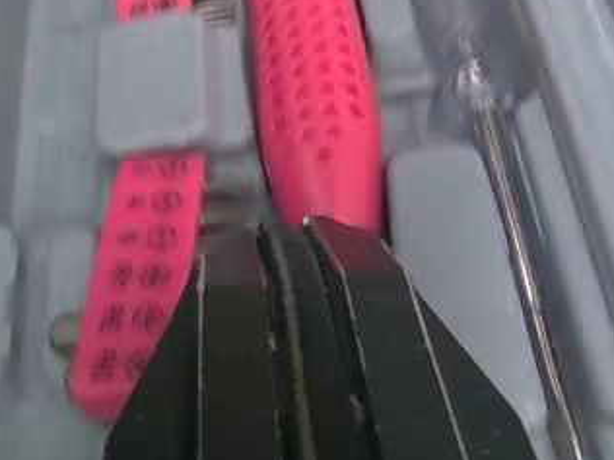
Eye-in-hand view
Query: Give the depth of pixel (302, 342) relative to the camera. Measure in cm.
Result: 6.9 centimetres
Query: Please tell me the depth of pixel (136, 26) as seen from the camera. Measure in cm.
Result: 14.5 centimetres
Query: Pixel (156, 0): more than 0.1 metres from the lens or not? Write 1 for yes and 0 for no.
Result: 1
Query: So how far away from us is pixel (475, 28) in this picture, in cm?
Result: 14.5 centimetres
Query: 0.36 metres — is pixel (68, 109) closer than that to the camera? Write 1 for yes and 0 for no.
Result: 1
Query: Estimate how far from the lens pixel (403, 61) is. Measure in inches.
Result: 5.9 inches
